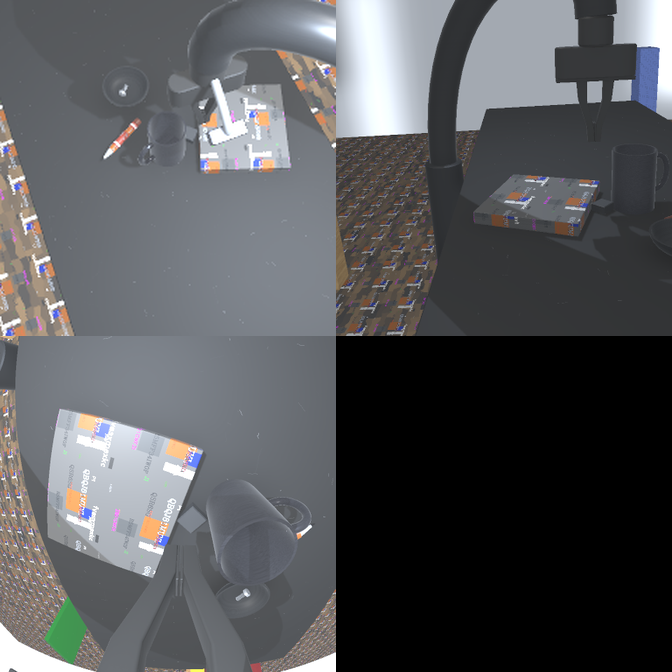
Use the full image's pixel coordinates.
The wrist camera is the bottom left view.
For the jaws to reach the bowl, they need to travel 119 mm right, 211 mm down and 110 mm forward.
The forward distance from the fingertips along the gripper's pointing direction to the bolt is 103 mm.
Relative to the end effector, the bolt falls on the right.
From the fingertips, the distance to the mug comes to 125 mm.
